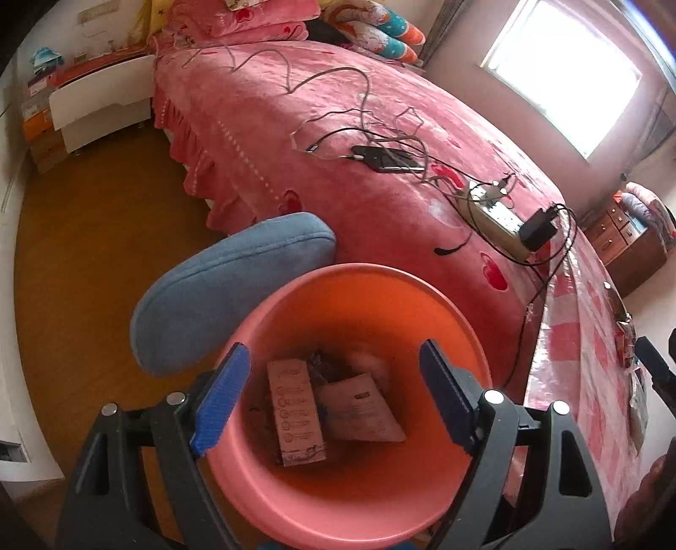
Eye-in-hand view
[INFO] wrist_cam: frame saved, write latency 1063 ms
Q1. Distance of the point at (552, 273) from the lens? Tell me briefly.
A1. The depth of the point at (552, 273) is 27.1 cm.

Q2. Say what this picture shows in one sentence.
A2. It shows a gripper over an orange-pink tub next to a pink-covered bed strewn with cables.

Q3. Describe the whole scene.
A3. A bedroom is seen from above a round orange-pink tub that holds a small box and a packet, with a dark gripper reaching in from the bottom edge. Behind the tub is a bed with a pink cover, where tangled cables, a dark device and a power strip lie. A blue cushioned piece stands beside the tub, and a bright window is at the upper right.

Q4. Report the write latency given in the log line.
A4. The write latency is 1063 ms.

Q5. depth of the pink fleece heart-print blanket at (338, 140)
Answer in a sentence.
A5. From the look of it, the pink fleece heart-print blanket at (338, 140) is 36.9 cm from the camera.

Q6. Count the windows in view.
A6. There is one window.

